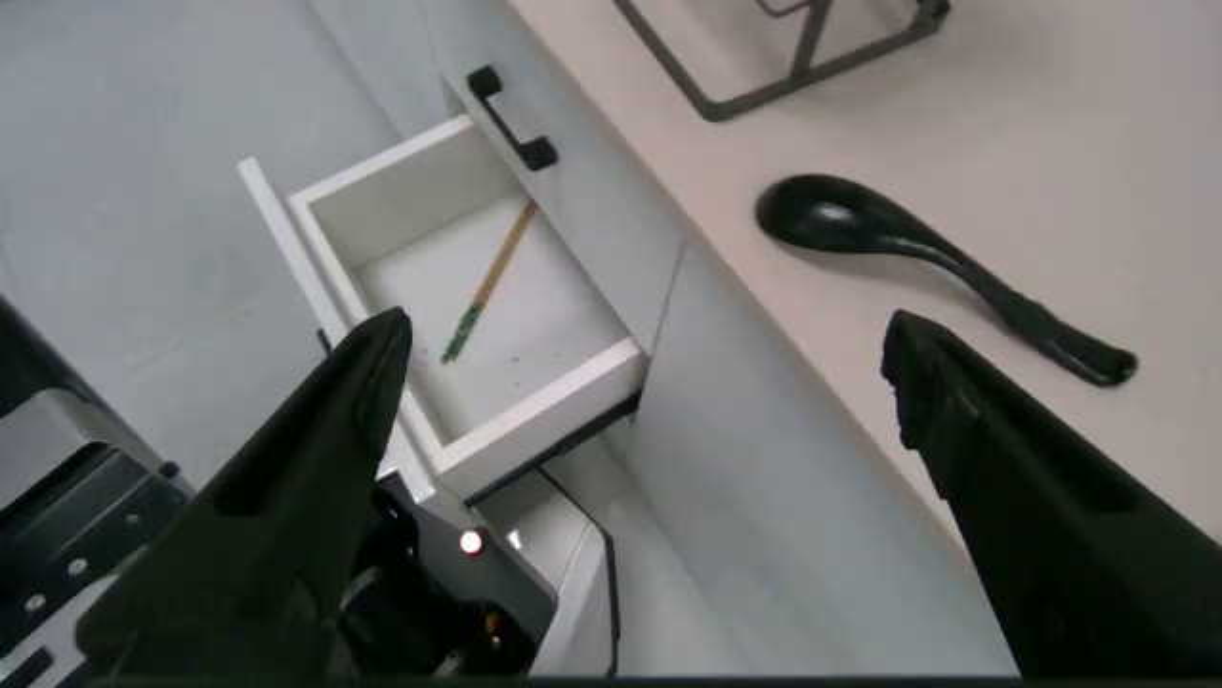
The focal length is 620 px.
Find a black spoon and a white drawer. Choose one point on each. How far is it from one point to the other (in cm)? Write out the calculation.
Black spoon: at (913, 243), depth ≈ 24.8 cm
White drawer: at (327, 211), depth ≈ 63.0 cm
Offset in the image plane ≈ 42.0 cm
Depth offset = 63.0 - 24.8 = 38.2 cm
Straight-line distance = √(offset in the image plane² + depth offset²) = √(42.0² + 38.2²) = 56.8 cm
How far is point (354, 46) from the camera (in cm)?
102.4
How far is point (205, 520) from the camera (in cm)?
7.2
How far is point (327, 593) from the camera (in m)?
0.085
